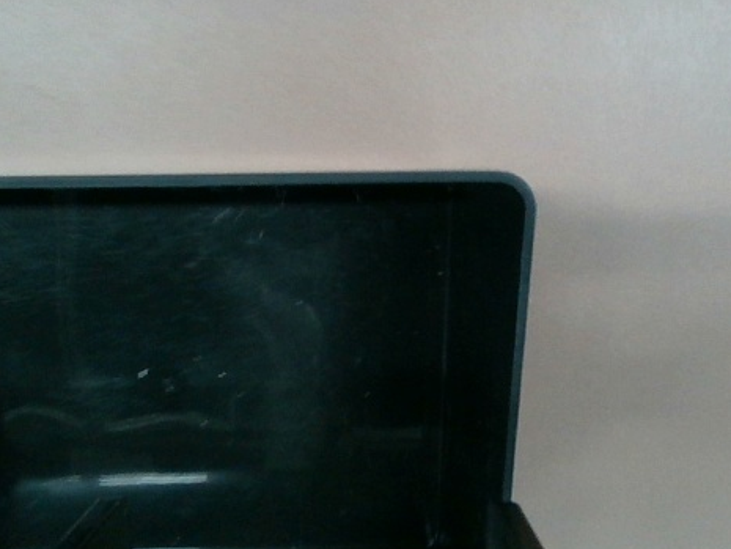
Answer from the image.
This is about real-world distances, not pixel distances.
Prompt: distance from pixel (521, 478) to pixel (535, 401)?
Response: About 50 mm.

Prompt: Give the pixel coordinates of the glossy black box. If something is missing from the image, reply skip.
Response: (514, 324)

